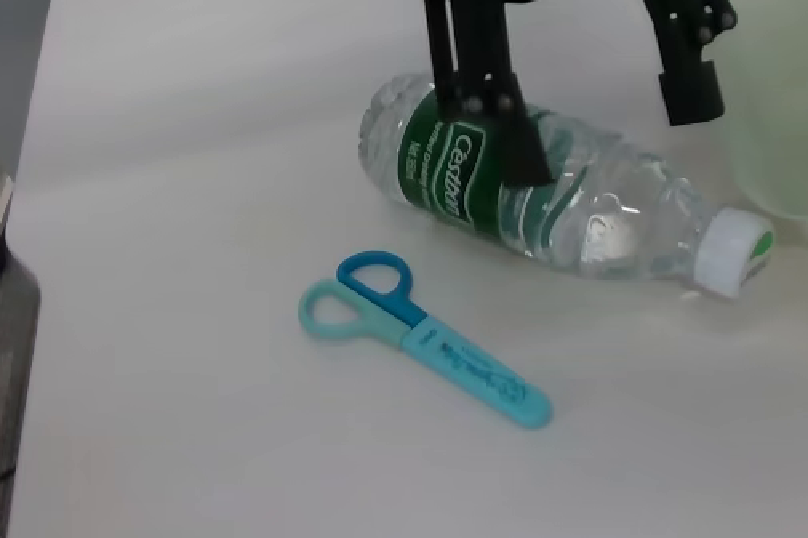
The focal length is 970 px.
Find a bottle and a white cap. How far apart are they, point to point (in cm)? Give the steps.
Bottle: at (616, 216), depth ≈ 37.1 cm
White cap: at (736, 240), depth ≈ 35.0 cm
Gap in the image plane ≈ 4.0 cm
Depth gap = 37.1 - 35.0 = 2.1 cm
Straight-line distance = sqrt(gap in the image plane^2 + depth gap^2) = sqrt(4.0^2 + 2.1^2) = 4.5 cm
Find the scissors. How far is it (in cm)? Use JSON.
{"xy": [392, 319], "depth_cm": 39.8}
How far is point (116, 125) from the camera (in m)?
0.55
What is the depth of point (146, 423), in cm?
39.1
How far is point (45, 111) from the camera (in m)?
0.57
